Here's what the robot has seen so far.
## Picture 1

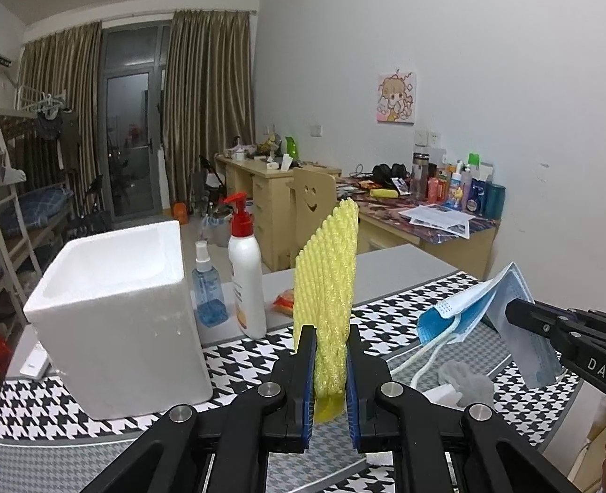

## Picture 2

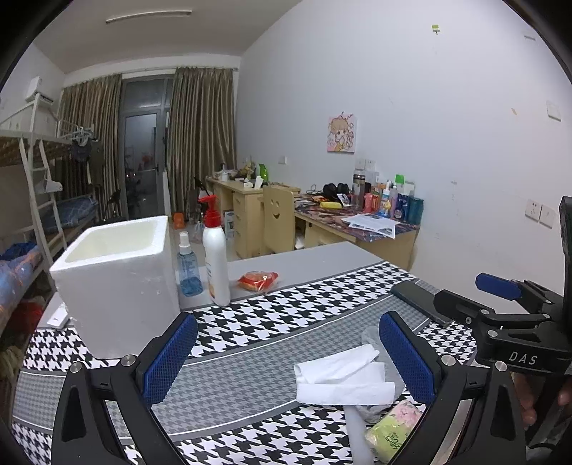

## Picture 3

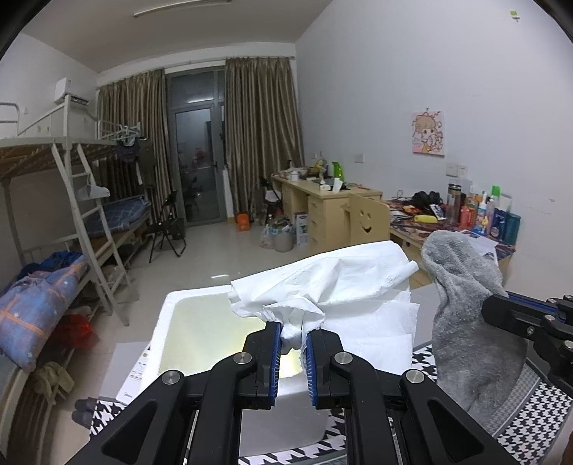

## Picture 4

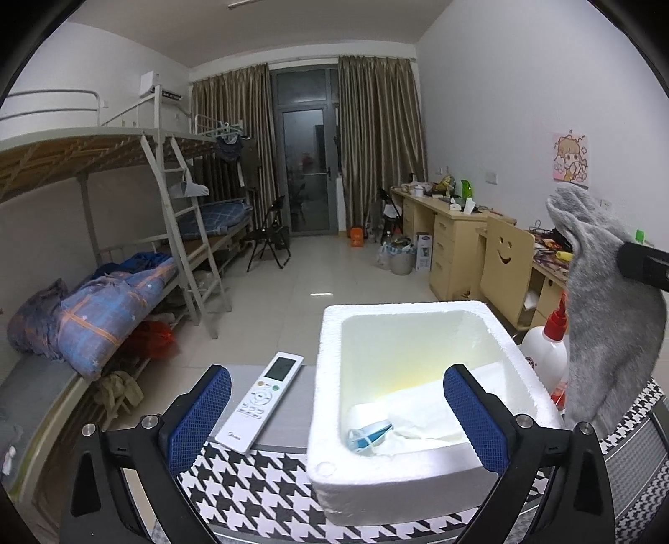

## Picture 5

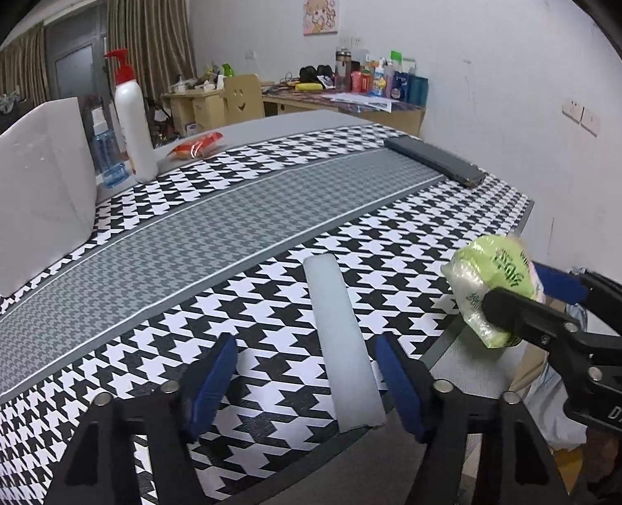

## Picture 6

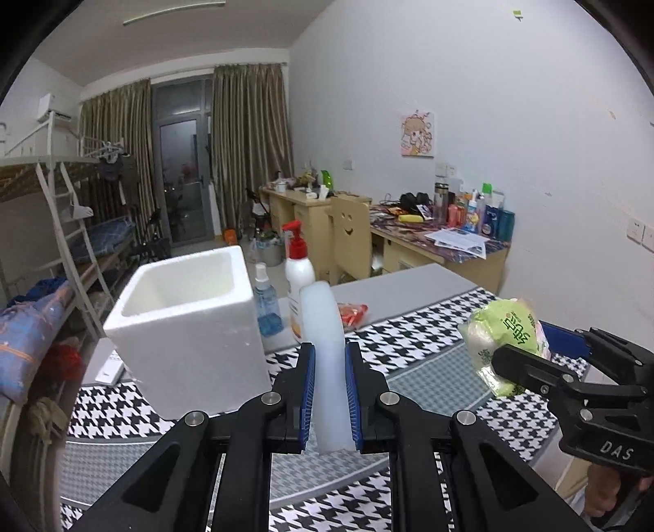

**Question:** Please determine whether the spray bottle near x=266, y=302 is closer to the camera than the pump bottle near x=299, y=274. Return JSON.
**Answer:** {"result": false}

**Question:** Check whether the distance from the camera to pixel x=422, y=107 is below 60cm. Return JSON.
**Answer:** {"result": false}

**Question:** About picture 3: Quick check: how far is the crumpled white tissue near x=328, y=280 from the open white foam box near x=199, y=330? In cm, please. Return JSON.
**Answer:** {"result_cm": 24.4}

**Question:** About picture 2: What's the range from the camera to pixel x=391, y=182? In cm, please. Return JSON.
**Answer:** {"result_cm": 117.7}

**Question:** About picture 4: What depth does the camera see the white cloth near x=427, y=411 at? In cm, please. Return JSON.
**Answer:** {"result_cm": 20.9}

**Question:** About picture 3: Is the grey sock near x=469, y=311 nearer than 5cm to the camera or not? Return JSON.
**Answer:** {"result": false}

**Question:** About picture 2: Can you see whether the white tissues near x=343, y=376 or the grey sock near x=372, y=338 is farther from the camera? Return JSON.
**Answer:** {"result": "grey sock"}

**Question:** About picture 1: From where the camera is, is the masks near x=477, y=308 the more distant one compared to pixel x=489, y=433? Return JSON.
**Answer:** {"result": true}

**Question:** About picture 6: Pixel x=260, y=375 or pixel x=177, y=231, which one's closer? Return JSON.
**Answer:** {"result": "pixel x=260, y=375"}

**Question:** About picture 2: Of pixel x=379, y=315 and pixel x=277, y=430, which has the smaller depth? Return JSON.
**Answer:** {"result": "pixel x=277, y=430"}

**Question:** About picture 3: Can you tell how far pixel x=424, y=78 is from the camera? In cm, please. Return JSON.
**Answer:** {"result_cm": 112.3}

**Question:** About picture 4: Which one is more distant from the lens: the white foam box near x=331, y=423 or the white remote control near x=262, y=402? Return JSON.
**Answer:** {"result": "white remote control"}

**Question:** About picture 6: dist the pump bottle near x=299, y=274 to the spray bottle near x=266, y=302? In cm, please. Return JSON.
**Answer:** {"result_cm": 9.4}

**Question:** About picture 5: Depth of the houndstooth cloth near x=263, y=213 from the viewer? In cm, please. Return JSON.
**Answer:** {"result_cm": 21.9}

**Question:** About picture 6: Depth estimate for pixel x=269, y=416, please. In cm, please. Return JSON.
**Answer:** {"result_cm": 7.3}

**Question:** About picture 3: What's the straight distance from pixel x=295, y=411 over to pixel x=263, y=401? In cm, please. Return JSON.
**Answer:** {"result_cm": 14.1}

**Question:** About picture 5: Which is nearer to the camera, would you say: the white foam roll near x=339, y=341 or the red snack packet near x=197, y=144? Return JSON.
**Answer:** {"result": "white foam roll"}

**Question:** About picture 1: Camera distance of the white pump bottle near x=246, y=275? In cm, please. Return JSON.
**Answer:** {"result_cm": 35.6}

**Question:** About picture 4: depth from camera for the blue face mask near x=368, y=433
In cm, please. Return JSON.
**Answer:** {"result_cm": 23.6}

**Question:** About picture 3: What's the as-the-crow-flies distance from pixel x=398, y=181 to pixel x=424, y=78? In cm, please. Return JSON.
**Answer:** {"result_cm": 85.1}

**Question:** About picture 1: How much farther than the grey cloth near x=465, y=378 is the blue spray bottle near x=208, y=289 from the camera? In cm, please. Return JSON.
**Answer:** {"result_cm": 9.9}

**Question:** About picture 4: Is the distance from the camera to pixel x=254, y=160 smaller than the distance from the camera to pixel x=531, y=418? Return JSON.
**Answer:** {"result": false}

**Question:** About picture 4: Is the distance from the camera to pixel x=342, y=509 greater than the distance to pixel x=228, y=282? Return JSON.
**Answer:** {"result": false}

